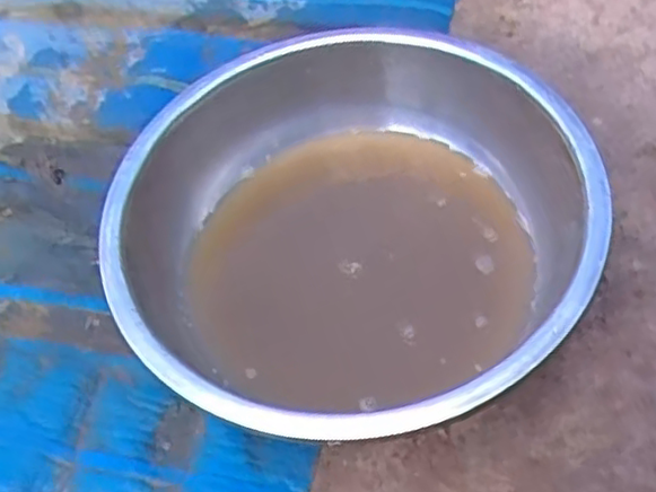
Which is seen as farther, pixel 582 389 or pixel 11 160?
pixel 11 160

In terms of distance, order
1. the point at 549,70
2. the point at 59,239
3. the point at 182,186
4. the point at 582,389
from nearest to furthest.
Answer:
the point at 582,389 → the point at 182,186 → the point at 59,239 → the point at 549,70

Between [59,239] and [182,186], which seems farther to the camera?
[59,239]

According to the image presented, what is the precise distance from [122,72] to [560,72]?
0.508 metres

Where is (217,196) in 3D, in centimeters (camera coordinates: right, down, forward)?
(-10.3, -4.6, 69.3)

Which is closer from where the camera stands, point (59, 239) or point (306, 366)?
point (306, 366)

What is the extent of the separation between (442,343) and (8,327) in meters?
0.403

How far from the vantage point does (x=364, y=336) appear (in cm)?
60.9

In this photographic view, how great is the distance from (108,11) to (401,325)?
629 mm

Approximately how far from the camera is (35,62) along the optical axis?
0.900 metres

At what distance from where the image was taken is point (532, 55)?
839 mm

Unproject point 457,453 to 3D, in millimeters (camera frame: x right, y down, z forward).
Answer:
(102, 162, 578)

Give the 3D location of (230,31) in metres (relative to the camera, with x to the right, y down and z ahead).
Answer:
(-0.122, -0.272, 0.928)

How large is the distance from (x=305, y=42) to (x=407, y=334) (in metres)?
0.297

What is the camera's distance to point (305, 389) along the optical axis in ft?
1.985

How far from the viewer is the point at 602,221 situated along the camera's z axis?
53.7 centimetres

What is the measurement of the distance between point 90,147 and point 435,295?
0.426 m

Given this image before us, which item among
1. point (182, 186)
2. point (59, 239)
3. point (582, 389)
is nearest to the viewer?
point (582, 389)

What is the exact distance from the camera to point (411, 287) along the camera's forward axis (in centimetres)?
63.0

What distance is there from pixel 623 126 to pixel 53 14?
2.210ft

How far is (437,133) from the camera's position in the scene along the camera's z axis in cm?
71.2

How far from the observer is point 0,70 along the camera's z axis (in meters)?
0.894

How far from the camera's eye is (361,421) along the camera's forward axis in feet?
1.549
